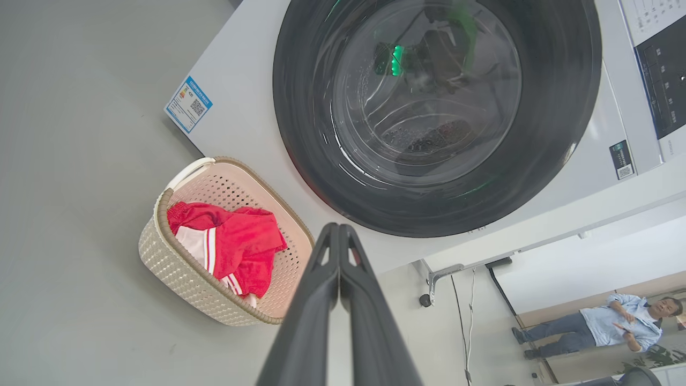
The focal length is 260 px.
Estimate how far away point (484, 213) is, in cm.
45.8
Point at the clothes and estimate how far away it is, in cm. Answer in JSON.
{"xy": [225, 247], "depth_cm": 43.5}
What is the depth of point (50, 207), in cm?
31.6
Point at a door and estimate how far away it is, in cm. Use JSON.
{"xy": [439, 113], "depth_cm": 47.1}
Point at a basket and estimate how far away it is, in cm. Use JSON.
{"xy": [177, 273], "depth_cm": 36.8}
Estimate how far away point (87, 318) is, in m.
0.31
